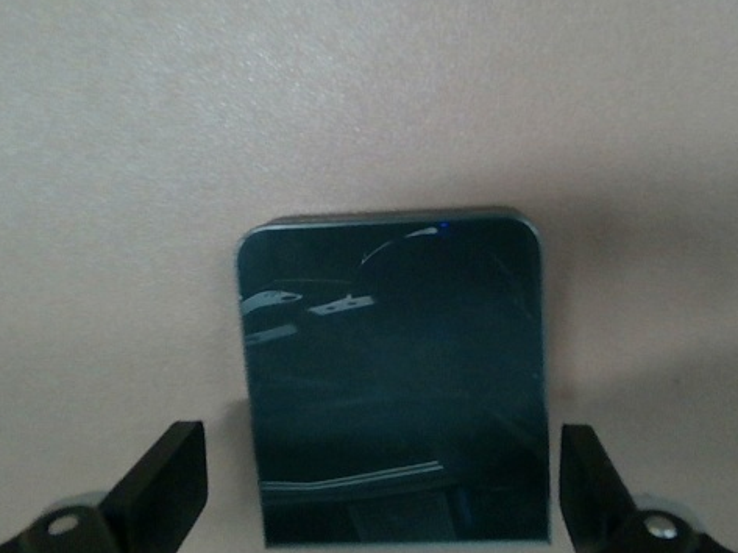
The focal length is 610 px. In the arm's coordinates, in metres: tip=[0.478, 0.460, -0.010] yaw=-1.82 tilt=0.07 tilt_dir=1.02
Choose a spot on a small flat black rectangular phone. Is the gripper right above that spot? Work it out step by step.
Small flat black rectangular phone: at (392, 380)
Where the gripper would land: (388, 439)
Gap right in the picture ≈ 0.004 m
Gap up in the picture ≈ 0.023 m
Picture right, in the arm's axes = (cos(yaw), sin(yaw)) = (cos(-1.82), sin(-1.82)) = (-0.247, -0.969)
Picture up, in the arm's axes = (-sin(yaw), cos(yaw)) = (0.969, -0.247)
Move = gap right × picture right + gap up × picture up = 0.004 × (-0.247, -0.969) + 0.023 × (0.969, -0.247) = (0.021, -0.010) m
Target = tip + move = (0.478, 0.460) + (0.021, -0.010) = (0.499, 0.450) m
Length of the move = √(0.021² + (-0.010)²) = 0.023 m
Lined up (within 0.02 m)? 0.023 ≥ 0.02, so no
